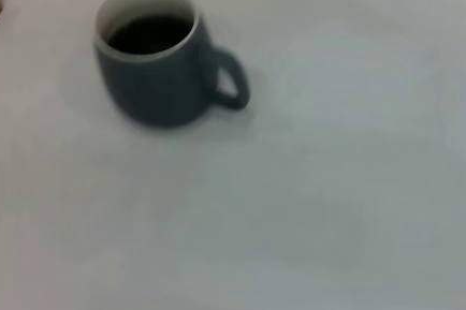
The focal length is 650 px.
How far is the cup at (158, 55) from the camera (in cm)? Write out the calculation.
Actual span ≈ 8.9 cm
Edges: (101, 71), (210, 41)
Span in the image = √((210 - 101)² + (71 - 41)²) = 113 px
Depth = focal length × actual span / span in the image = 650 × 8.9 / 113 = 51.2 cm
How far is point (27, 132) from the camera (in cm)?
56.0
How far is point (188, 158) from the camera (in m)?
0.55
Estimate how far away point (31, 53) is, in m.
0.60
